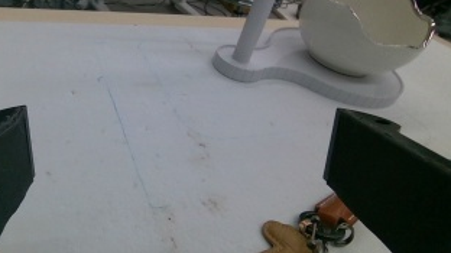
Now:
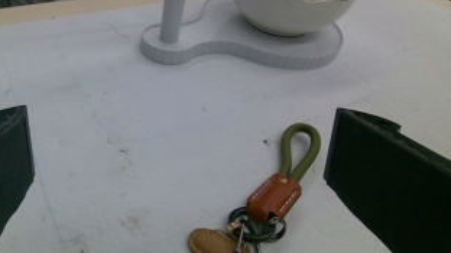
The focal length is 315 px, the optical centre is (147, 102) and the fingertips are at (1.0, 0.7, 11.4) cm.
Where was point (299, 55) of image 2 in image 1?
[361, 93]
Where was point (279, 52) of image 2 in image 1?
[342, 88]
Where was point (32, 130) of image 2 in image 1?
[122, 114]
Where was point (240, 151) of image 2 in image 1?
[306, 165]
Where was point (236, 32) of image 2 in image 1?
[301, 64]
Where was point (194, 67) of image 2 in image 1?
[261, 87]
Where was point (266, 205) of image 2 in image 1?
[336, 211]
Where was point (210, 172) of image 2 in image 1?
[279, 177]
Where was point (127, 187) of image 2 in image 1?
[207, 174]
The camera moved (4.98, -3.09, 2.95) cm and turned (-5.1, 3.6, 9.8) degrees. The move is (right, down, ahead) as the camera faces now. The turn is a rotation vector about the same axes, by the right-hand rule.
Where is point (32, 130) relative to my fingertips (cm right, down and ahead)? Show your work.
In image 1: (122, 114)
Lens distortion: small
Without the rotation = (122, 114) rotated by (5.1, -3.6, -9.8) degrees = (102, 92)
Shift in x = 102 - 32 = 70 px
Pixels from centre = 102 - 147 = -45 px
Depth = (focal length * move right - pixels from centre * move ahead) / shift = (315 * 4.98 - (-45) * 2.95) / 70 = (1568.7 - (-132.75)) / 70 = 1701.45 / 70 = 24.3 cm
Right of the camera = (x - centre x) * depth / focal length = (32 - 147) * 24.3 / 315 = -8.9 cm
Down from the camera = (y - centre y) * depth / focal length = (130 - 102) * 24.3 / 315 = 2.2 cm
From the fingertips = (right, down, depth) - fingertips = (-8.9, 2.2, 24.3) - (1.0, 0.7, 11.4) = (-9.9, 1.5, 12.9) cm
Would closing now pinch that exact spot? no
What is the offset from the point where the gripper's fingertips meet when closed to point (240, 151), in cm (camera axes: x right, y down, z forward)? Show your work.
In image 1: (306, 165)
Lens distortion: small
Without the rotation = (306, 165) rotated by (5.1, -3.6, -9.8) degrees = (286, 110)
Shift in x = 286 - 240 = 46 px
Pixels from centre = 286 - 147 = 139 px
Depth = (focal length * move right - pixels from centre * move ahead) / shift = (315 * 4.98 - 139 * 2.95) / 46 = (1568.7 - 410.05) / 46 = 1158.65 / 46 = 25.2 cm
Right of the camera = (x - centre x) * depth / focal length = (240 - 147) * 25.2 / 315 = 7.4 cm
Down from the camera = (y - centre y) * depth / focal length = (151 - 102) * 25.2 / 315 = 3.9 cm
From the fingertips = (right, down, depth) - fingertips = (7.4, 3.9, 25.2) - (1.0, 0.7, 11.4) = (6.4, 3.2, 13.8) cm
Would closing now pinch that exact spot? no
